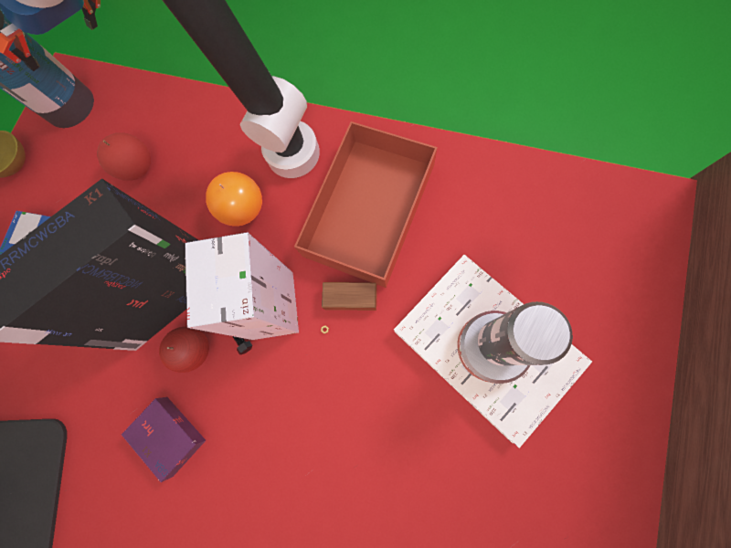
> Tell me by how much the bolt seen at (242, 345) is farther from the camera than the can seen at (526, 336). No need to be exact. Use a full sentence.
In this image, the bolt seen at (242, 345) is behind the can seen at (526, 336) by roughly 20 centimeters.
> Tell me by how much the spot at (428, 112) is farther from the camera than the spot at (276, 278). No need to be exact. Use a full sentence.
In this image, the spot at (428, 112) is behind the spot at (276, 278) by roughly 91 centimeters.
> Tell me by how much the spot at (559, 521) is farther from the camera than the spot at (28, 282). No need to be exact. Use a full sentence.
In this image, the spot at (559, 521) is behind the spot at (28, 282) by roughly 9 centimeters.
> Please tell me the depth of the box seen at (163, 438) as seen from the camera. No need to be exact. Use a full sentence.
The box seen at (163, 438) appears at a camera distance of 49 centimeters.
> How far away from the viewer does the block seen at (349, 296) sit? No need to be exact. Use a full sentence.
The z-distance from the camera to the block seen at (349, 296) is 51 centimeters.
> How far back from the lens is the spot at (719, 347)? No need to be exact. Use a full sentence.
From where the picture was taken, the spot at (719, 347) is about 42 centimeters away.
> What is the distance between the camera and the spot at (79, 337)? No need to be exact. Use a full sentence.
The camera depth at the spot at (79, 337) is 44 centimeters.
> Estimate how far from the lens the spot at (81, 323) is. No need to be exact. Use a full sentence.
The estimated depth of the spot at (81, 323) from the camera is 42 centimeters.
